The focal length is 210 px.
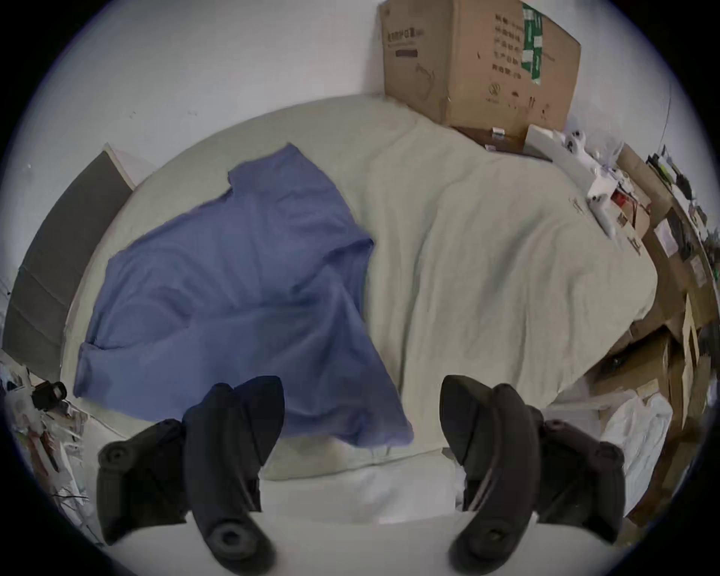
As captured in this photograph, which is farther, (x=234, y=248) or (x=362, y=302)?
(x=234, y=248)

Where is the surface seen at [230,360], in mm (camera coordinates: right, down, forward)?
(-128, 71, 178)

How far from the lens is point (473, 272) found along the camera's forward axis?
20.7 cm

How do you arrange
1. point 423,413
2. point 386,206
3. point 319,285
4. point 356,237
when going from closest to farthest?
1. point 423,413
2. point 319,285
3. point 356,237
4. point 386,206

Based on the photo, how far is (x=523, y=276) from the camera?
199 mm

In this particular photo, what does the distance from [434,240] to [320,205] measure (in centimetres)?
15.0

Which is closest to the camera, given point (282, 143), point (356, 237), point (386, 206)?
point (356, 237)

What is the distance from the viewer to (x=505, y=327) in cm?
17.4

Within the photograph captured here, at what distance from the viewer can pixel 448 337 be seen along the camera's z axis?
0.18m

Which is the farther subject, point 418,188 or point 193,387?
point 418,188

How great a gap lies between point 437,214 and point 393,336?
16.8 cm

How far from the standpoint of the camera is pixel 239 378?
0.561 feet

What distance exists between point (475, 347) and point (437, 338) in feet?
0.12

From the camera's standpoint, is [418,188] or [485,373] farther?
[418,188]

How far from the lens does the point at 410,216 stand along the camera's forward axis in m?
0.25

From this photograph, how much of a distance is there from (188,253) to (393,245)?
0.29 metres

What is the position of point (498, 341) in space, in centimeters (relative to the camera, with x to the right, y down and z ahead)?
(12.9, 5.0, 16.9)

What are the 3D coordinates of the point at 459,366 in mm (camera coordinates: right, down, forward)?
(85, 67, 163)

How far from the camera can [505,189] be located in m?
0.28

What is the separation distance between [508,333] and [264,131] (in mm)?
790

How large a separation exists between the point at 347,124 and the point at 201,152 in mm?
583

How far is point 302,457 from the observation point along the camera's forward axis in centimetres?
13.7

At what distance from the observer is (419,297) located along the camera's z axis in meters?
0.20
